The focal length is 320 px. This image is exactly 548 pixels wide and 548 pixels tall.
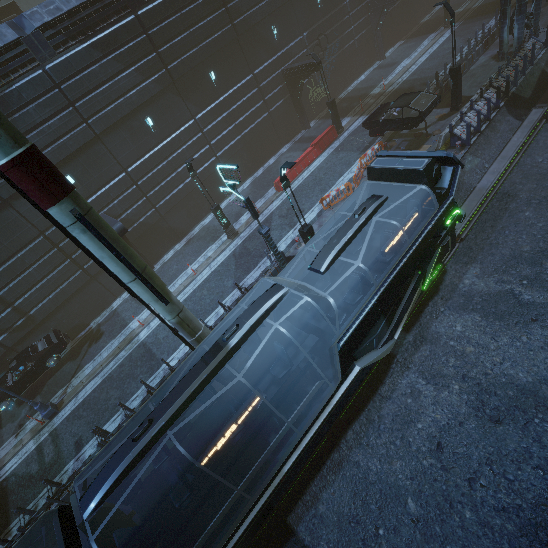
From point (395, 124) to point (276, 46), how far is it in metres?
12.4

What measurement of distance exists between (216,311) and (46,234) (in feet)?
35.8

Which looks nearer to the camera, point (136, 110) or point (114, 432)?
point (114, 432)

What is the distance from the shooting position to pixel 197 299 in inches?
707

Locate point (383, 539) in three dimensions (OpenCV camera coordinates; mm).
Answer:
(3034, 7386, 8807)

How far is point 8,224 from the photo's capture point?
667 inches

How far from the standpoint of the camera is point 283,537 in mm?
9738

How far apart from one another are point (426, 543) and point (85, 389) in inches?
642

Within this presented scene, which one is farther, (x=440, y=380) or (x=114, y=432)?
(x=114, y=432)

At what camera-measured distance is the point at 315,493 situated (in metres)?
10.2

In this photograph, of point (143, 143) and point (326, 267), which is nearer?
point (326, 267)

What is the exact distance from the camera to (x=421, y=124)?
2081 cm

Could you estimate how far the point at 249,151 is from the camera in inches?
1009

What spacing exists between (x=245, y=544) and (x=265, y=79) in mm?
27554

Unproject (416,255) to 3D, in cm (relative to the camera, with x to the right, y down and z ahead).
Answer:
(440, -56, 1001)

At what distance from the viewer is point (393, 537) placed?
8.76 m

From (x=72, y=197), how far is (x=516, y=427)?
1330cm

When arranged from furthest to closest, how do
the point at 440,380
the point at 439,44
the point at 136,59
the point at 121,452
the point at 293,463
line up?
the point at 439,44, the point at 136,59, the point at 440,380, the point at 293,463, the point at 121,452

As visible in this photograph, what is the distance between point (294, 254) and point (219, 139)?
11912 mm

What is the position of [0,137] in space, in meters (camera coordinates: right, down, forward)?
(-5.24, -2.61, 6.08)

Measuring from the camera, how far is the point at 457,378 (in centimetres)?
1086

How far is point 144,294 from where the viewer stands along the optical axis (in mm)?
8896

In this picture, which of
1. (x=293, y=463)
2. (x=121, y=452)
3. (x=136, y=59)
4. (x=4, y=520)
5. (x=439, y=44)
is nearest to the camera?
(x=121, y=452)
